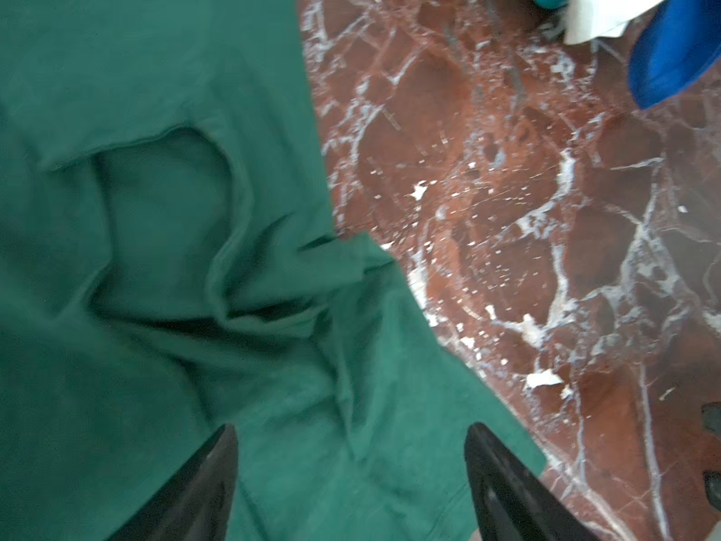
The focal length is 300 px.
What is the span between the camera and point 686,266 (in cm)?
26.7

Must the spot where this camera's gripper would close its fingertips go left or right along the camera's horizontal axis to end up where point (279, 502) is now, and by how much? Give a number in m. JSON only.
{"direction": "left", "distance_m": 0.045}

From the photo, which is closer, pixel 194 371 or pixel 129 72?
pixel 194 371

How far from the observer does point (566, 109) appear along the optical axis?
27.5 cm

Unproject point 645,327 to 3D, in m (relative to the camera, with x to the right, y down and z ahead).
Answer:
(0.227, 0.043, 0.249)

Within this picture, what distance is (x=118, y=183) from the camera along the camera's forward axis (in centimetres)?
19.5

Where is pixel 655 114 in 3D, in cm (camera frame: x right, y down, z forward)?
(27.7, -13.7, 29.2)

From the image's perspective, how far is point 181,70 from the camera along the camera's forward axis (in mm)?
210

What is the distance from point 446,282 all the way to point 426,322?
0.034 m

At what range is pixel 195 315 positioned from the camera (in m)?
0.187

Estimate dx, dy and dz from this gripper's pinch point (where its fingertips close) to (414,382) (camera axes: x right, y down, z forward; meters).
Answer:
(0.039, 0.019, 0.109)

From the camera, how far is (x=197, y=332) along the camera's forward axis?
0.181 metres

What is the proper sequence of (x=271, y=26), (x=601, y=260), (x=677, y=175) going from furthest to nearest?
(x=677, y=175) > (x=601, y=260) > (x=271, y=26)

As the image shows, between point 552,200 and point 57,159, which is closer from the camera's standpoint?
point 57,159

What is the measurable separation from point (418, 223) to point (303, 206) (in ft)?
0.281

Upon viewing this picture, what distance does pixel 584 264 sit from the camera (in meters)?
0.250

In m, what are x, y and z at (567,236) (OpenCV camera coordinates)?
(0.168, -0.026, 0.252)

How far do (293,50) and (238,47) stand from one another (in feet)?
0.131

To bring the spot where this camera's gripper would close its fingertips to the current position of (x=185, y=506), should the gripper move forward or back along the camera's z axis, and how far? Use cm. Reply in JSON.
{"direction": "back", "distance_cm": 2.9}

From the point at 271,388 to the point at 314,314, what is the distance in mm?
55

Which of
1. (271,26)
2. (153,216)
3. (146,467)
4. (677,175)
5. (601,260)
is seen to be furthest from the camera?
(677,175)

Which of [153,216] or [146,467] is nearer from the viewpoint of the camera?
[146,467]

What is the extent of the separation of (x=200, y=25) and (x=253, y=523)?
313 mm

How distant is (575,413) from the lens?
0.226 m

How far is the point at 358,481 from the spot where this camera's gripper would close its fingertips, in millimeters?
121

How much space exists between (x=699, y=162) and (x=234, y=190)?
1.352ft

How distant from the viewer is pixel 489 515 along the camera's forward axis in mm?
83
